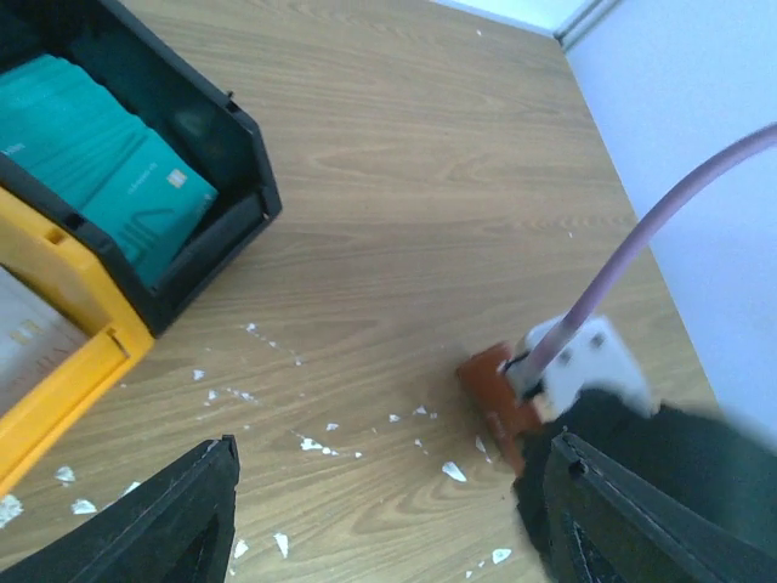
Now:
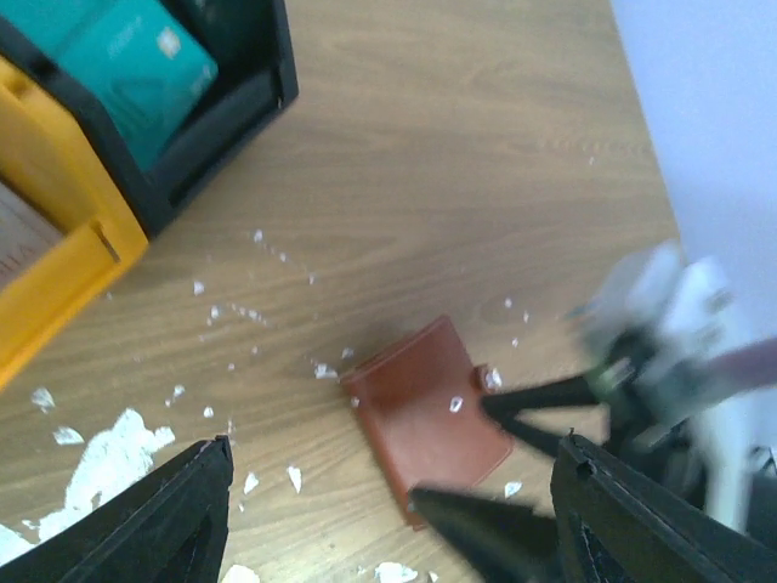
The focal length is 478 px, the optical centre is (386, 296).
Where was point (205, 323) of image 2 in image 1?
[204, 405]
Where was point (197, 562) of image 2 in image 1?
on the gripper
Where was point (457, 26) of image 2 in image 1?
[431, 131]
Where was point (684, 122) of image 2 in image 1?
[663, 191]
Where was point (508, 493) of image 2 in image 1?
[497, 560]
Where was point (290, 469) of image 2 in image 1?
[277, 536]
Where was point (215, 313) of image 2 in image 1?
[212, 396]
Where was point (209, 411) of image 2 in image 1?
hidden
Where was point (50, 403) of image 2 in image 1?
[71, 479]
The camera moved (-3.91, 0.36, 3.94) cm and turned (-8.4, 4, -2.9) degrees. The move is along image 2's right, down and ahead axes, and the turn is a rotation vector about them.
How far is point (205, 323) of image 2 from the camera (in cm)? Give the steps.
In image 1: (204, 405)
Lens distortion: small
Corrected for the turn = (204, 405) rotated by (8.4, -4, 2.9) degrees = (165, 325)
Disparity in x = 165 − 205 = -40 px
Pixels from centre = 165 − 386 = -221 px
Depth = (focal length × move right − pixels from centre × move ahead) / disparity = (478 × (-3.91) − (-221) × 3.94) / (-40) = (-1868.98 − (-870.74)) / (-40) = -998.24 / (-40) = 25.0 cm
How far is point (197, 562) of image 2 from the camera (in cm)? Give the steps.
In image 1: it moves with the camera, so can't triangulate
Depth ≈ 8.1 cm
